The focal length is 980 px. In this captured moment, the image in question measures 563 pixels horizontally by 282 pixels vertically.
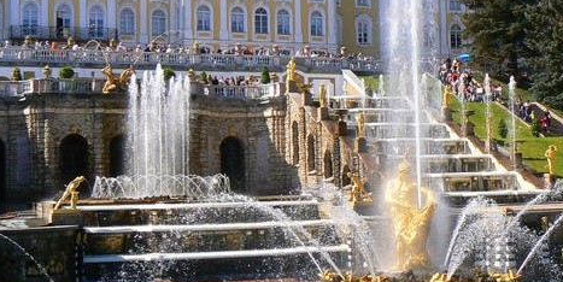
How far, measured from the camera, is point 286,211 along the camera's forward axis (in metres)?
29.4

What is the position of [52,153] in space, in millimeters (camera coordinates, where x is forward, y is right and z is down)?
(38448, -8819, 484)

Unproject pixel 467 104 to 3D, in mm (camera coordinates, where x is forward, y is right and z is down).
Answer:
(48243, 9272, -1836)

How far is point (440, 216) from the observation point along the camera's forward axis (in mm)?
26591

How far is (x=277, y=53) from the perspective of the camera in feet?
180

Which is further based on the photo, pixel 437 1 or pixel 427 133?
pixel 437 1

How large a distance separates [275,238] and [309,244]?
0.97 m

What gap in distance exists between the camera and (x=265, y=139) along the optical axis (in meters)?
42.0

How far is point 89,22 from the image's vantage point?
63.1m

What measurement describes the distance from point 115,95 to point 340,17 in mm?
33879

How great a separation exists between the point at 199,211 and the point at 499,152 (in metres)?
13.7

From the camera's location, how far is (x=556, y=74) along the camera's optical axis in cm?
5081

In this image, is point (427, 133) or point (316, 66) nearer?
point (427, 133)

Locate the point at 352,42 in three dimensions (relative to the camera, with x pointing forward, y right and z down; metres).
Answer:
(70.73, 5.17, -7.15)

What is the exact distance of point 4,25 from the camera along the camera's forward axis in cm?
6216

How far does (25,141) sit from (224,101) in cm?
821

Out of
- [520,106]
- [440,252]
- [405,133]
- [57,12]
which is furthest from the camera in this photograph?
[57,12]

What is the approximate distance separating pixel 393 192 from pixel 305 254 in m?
8.27

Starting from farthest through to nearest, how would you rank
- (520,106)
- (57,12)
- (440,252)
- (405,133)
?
(57,12) > (520,106) > (405,133) > (440,252)

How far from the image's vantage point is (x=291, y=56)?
171 ft

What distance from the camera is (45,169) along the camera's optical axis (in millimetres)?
38413

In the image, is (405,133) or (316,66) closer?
(405,133)

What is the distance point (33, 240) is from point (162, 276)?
3.78m
